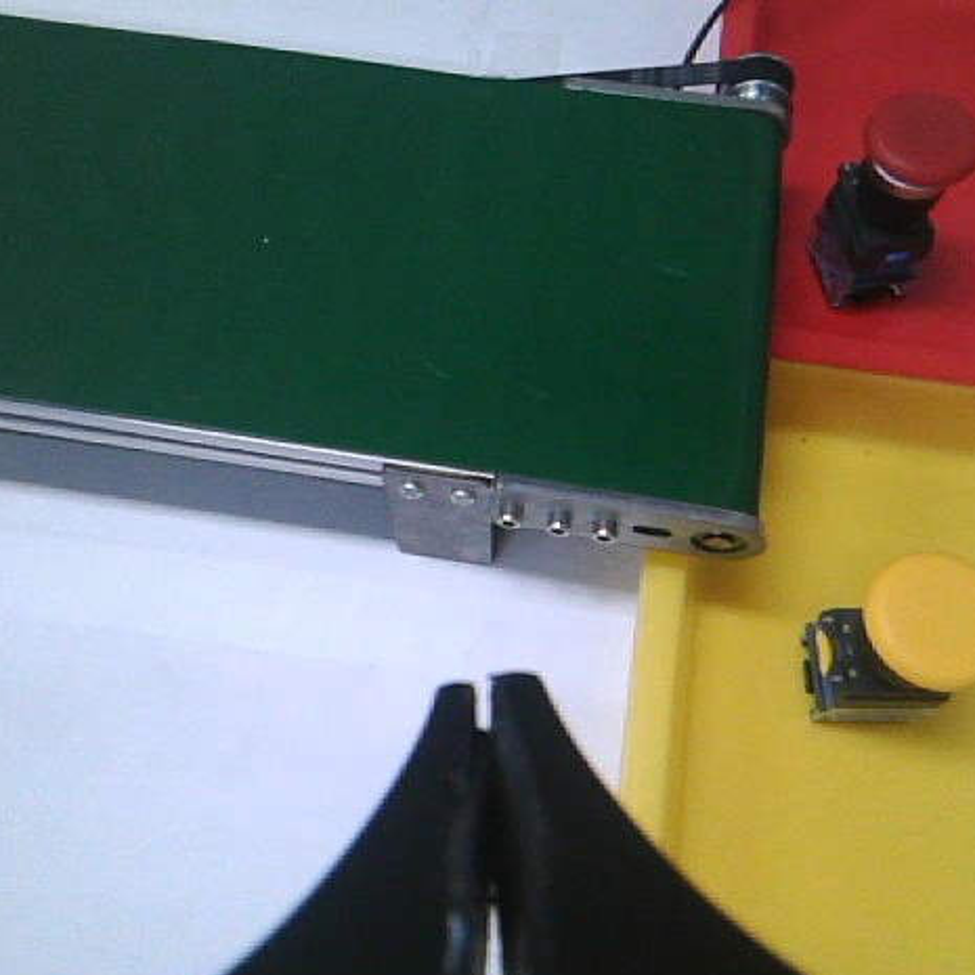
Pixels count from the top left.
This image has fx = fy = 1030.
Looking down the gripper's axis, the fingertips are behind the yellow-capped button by 6 inches.
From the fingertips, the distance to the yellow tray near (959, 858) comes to 11 inches.
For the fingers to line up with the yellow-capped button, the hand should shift 5 inches right.
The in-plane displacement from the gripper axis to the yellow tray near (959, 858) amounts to 6 inches right and 6 inches down.
